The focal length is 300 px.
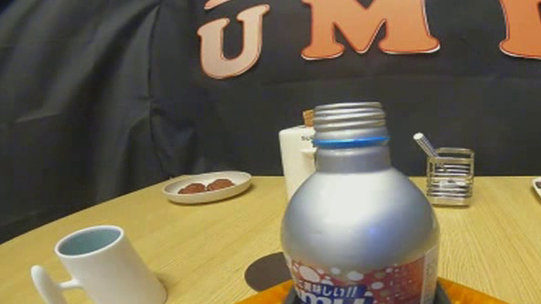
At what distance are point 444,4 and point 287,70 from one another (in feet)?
1.641

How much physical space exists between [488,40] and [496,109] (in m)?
0.218

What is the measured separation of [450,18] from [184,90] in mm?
918

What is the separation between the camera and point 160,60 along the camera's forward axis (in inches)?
42.57

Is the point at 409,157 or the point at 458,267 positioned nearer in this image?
the point at 458,267

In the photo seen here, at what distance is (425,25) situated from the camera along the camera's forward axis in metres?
0.653

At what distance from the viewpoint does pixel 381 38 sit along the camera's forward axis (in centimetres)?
72.1

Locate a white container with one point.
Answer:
(297, 157)

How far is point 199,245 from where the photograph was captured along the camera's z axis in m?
0.399

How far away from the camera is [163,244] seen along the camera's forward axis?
0.419 meters

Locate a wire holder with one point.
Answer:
(449,176)

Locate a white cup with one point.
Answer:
(104,272)

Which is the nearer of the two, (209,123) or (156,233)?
(156,233)

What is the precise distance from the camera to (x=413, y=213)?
98 mm

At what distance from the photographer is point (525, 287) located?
0.163 meters

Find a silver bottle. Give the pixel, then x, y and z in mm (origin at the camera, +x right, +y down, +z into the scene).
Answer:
(361, 232), at (30, 31, 95)

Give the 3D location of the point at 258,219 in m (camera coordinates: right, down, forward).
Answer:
(-0.023, 0.126, 0.490)

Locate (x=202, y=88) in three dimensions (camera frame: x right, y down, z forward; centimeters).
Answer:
(-25.7, -26.3, 105.8)

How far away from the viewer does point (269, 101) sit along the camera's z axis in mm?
927

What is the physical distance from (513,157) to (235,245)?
28.39 inches

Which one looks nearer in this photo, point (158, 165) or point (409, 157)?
point (409, 157)

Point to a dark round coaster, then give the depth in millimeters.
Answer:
(267, 269), 306 millimeters
